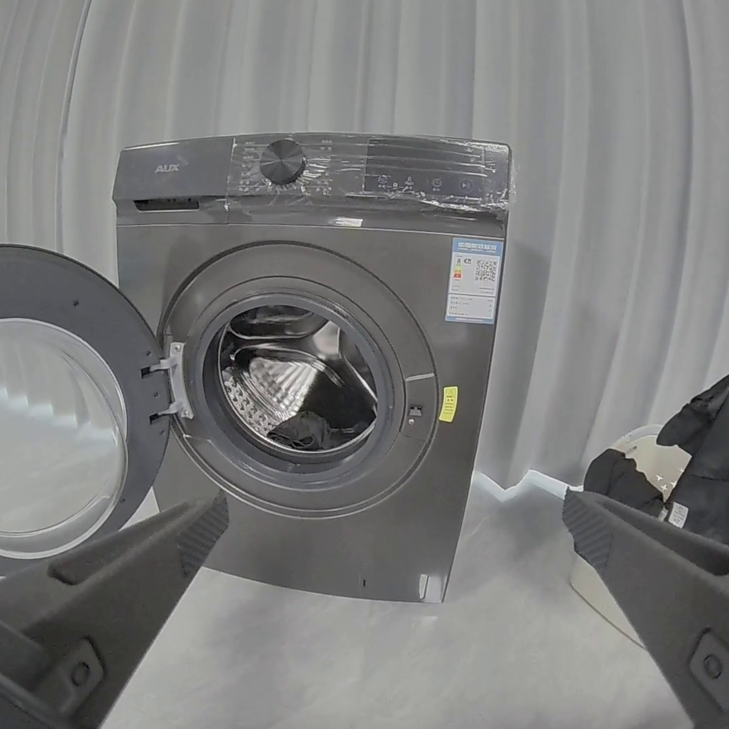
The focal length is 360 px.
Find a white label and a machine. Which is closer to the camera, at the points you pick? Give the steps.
White label: at (478, 261), depth: about 45.4 cm
Machine: at (289, 352), depth: about 80.8 cm
Compare the depths: 45.4 < 80.8
Answer: white label
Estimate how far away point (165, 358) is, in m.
0.509
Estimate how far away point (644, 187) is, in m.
0.747
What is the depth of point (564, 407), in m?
0.967
